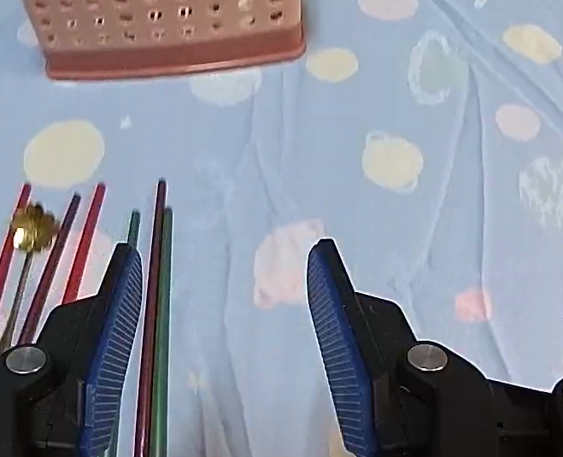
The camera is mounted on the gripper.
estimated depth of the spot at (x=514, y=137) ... 290 millimeters
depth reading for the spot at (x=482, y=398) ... 74 millimeters
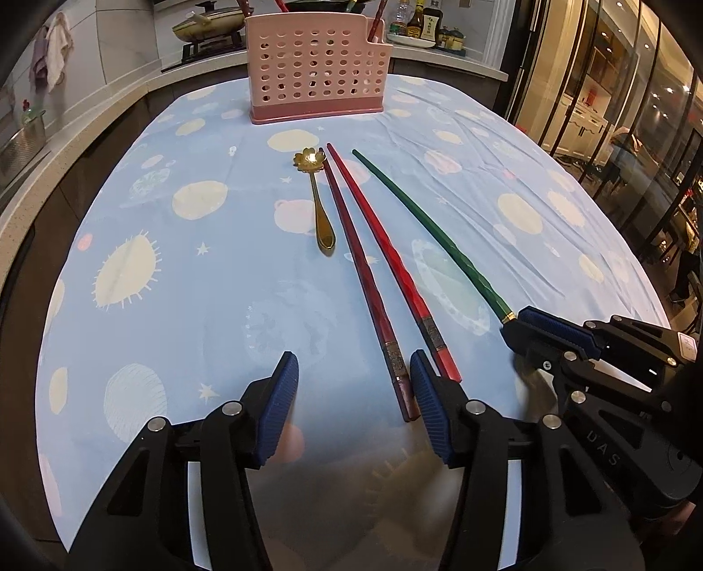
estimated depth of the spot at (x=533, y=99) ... 1339 millimeters
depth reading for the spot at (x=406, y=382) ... 120 millimeters
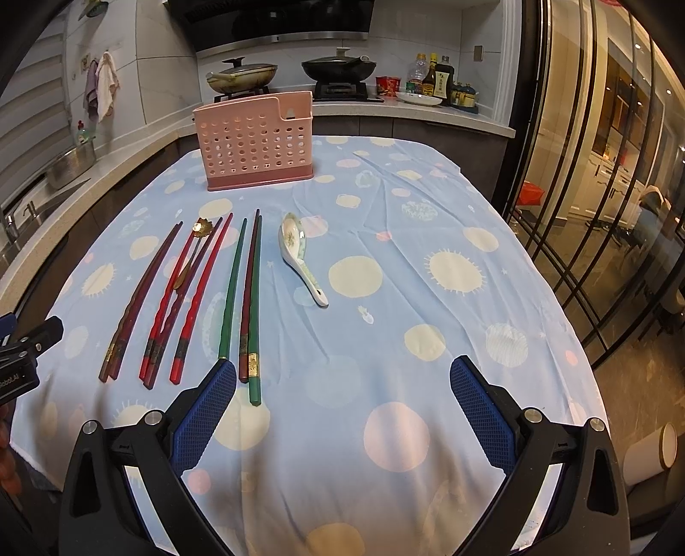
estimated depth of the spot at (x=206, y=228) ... 295 millimeters
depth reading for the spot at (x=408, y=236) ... 300 millimeters
